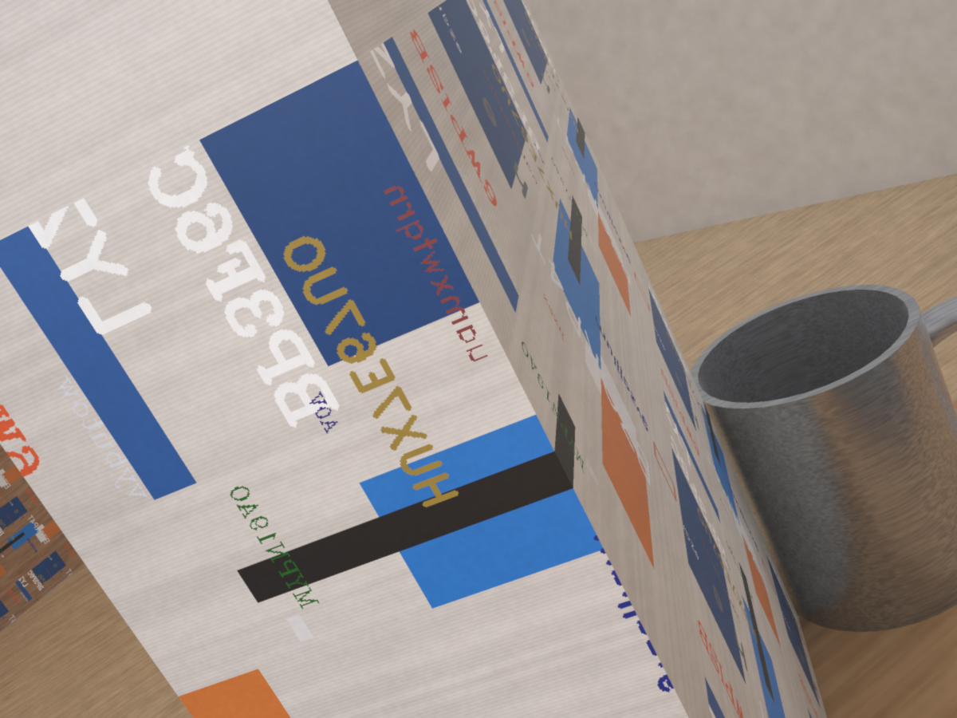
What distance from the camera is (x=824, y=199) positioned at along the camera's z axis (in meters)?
3.16

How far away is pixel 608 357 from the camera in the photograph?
171 mm

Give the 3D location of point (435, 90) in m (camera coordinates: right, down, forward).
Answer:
(-0.005, -0.031, 0.123)

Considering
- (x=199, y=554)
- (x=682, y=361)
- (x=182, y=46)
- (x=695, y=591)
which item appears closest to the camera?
(x=182, y=46)

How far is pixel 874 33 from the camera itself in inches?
110.68

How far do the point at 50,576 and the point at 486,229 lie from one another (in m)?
3.44

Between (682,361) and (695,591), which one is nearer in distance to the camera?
(695,591)

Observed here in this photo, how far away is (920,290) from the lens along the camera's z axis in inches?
93.54

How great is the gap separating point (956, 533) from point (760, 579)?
3.12 inches

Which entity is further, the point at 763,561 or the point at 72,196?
the point at 763,561

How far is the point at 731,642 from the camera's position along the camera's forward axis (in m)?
0.18

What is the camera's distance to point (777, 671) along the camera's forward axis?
224 mm

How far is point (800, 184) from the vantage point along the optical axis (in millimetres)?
3175

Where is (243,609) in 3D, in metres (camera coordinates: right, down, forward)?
(-0.027, 0.029, 0.123)

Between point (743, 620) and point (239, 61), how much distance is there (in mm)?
151

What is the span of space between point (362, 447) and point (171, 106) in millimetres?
39

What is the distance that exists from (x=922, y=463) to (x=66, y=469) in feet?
0.82

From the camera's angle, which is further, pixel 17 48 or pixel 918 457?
pixel 918 457

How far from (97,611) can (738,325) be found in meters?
2.89

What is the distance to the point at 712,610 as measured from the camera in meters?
0.17

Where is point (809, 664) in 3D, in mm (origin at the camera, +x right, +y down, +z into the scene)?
(96, 88, 307)

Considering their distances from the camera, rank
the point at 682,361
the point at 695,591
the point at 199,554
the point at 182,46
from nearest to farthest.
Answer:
the point at 182,46 → the point at 199,554 → the point at 695,591 → the point at 682,361

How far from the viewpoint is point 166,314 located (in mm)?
109
